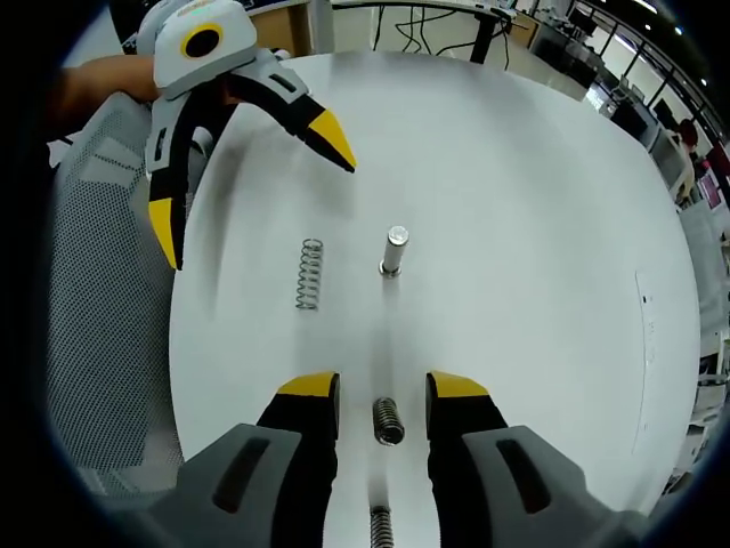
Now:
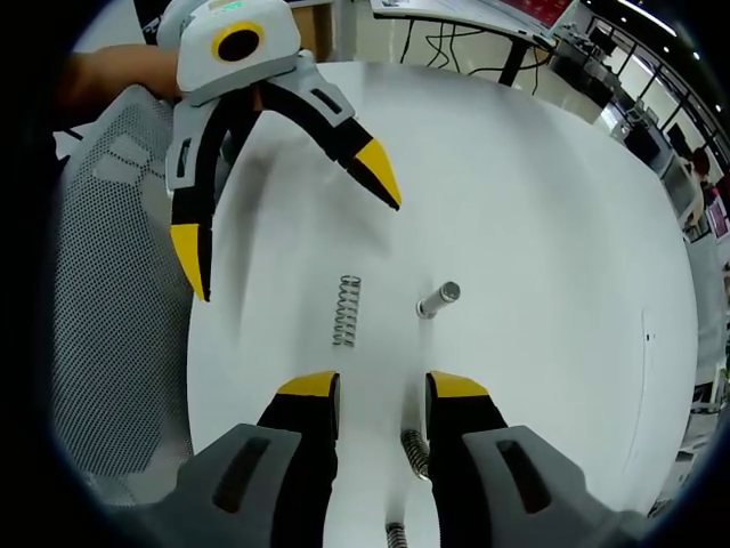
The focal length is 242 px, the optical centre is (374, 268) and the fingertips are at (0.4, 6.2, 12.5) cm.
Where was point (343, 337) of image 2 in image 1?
[305, 300]
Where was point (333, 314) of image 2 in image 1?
[296, 277]
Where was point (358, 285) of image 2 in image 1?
[320, 249]
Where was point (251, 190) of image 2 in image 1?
[226, 176]
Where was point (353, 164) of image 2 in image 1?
[308, 135]
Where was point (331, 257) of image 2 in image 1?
[299, 229]
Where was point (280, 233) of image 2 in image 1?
[252, 211]
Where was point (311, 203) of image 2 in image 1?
[281, 183]
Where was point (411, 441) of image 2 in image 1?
[382, 409]
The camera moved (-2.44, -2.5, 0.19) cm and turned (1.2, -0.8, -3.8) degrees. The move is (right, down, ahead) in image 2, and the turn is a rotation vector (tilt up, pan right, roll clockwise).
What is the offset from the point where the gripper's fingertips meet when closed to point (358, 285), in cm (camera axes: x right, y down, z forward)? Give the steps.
Match in image 1: (320, 249)
Lens distortion: small
With the camera's turn undone = (320, 249) rotated by (-1.2, 0.8, 3.8) degrees = (325, 251)
Shift in y = 251 − 285 = -34 px
Pixels from centre = 251 − 268 = -17 px
Depth = (focal length × move down − pixels from centre × move ahead) / shift = (242 × (-2.5) − (-17) × 0.19) / (-34) = (-605 − (-3.23)) / (-34) = -601.77 / (-34) = 17.7 cm
Right of the camera = (x − centre x) × depth / focal length = (358 − 374) × 17.7 / 242 = -1.2 cm
Down from the camera = (y − centre y) × depth / focal length = (285 − 268) × 17.7 / 242 = 1.2 cm
From the fingertips = (right, down, depth) − fingertips = (-1.2, 1.2, 17.7) − (0.4, 6.2, 12.5) = (-1.6, -5.0, 5.2) cm
Is that point where the fingertips would close? no
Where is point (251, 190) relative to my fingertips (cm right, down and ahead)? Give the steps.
Match in image 1: (226, 176)
Lens distortion: too large to triangulate
Depth by eye ≈ 21.4 cm
Right of the camera ≈ -12.5 cm
Down from the camera ≈ -8.0 cm
From the fingertips = (right, down, depth) − fingertips = (-12.5, -8.0, 21.4) − (0.4, 6.2, 12.5) = (-12.9, -14.2, 8.9) cm
Is that point where the fingertips would close? no
